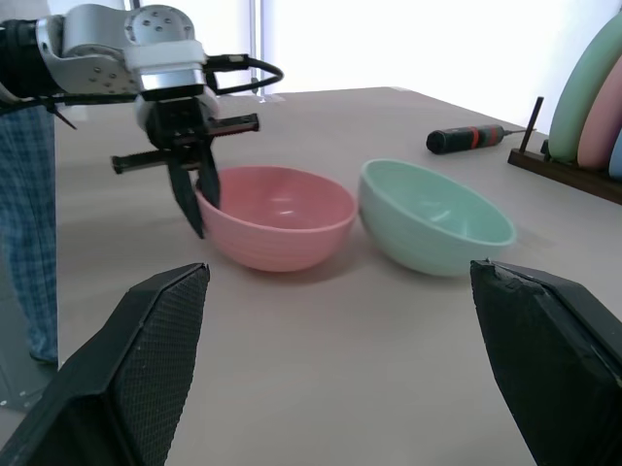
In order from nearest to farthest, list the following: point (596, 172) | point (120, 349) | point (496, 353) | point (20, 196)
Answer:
point (120, 349)
point (496, 353)
point (596, 172)
point (20, 196)

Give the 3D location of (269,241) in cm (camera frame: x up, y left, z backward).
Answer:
(-0.6, 2.5, -27.0)

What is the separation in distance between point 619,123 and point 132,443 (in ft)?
2.028

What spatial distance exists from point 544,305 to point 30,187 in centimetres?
95.2

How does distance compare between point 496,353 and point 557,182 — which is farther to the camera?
point 557,182

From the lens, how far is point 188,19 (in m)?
0.311

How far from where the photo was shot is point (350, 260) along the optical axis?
1.090ft

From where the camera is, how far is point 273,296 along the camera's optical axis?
0.286m

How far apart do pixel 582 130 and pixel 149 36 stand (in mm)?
536

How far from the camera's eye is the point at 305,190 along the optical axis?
0.362 metres

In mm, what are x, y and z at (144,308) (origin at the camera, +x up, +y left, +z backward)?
(-14, 30, -70)

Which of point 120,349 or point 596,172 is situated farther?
point 596,172

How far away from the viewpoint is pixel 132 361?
61 mm

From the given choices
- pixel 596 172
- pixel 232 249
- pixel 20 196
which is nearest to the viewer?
pixel 232 249

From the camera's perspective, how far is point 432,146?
1.948ft

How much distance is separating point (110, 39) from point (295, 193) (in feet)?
0.648

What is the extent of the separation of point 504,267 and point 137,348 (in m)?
0.078

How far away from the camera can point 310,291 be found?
293mm

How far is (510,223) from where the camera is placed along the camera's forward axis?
317mm

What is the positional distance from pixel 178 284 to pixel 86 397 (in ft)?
0.097

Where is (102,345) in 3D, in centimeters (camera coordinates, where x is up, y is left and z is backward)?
(-1.8, 3.3, -6.3)

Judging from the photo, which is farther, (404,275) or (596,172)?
(596,172)

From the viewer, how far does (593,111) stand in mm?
485
